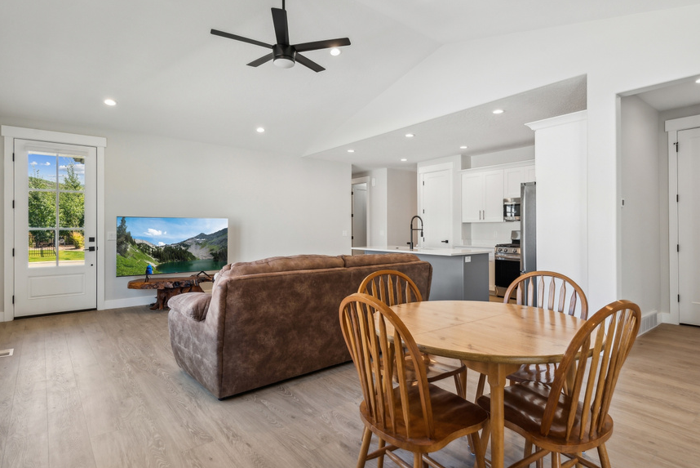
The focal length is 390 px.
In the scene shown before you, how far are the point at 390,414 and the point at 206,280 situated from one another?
4.90 meters

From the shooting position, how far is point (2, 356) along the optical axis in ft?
11.9

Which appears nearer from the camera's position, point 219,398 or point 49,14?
point 219,398

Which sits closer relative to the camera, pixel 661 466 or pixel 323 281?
pixel 661 466

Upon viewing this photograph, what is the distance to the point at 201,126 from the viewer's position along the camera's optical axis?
18.9 feet

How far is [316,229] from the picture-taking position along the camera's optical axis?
7611 mm

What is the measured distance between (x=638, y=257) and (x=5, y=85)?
683 centimetres

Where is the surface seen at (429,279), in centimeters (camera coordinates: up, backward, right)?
(-42, -362, 74)

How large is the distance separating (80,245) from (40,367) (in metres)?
2.46

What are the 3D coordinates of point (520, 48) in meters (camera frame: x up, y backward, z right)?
(1.89, -3.90, 1.74)

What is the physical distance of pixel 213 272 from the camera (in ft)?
20.1

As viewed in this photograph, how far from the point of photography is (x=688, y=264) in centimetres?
429

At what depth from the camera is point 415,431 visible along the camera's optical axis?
1379mm

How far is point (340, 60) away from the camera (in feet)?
15.1

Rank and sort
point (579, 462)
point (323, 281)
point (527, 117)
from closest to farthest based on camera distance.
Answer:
1. point (579, 462)
2. point (323, 281)
3. point (527, 117)

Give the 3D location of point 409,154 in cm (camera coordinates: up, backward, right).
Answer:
(146, -717, 110)

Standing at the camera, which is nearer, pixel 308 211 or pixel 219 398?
pixel 219 398

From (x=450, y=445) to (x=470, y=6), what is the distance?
3373 millimetres

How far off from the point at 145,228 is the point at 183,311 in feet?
10.6

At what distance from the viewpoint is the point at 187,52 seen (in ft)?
13.6

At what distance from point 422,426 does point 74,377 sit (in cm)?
293

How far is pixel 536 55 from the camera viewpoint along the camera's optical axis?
3.78 meters

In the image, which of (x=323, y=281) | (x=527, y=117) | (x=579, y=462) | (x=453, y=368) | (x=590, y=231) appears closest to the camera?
(x=579, y=462)
